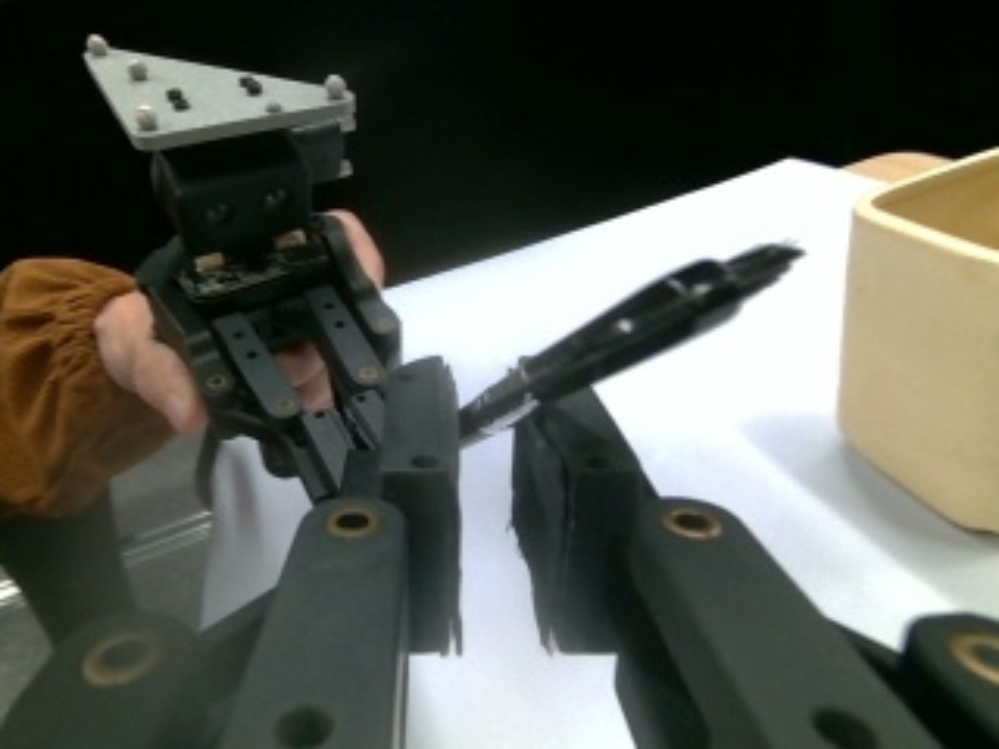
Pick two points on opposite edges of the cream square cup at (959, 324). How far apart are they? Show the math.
True size ~ 12.9 cm
Edges: (959, 160), (959, 522)
Apparent size = 522 - 160 = 362 px
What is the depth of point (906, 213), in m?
0.246
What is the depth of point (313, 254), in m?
0.227
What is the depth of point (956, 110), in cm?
90.7
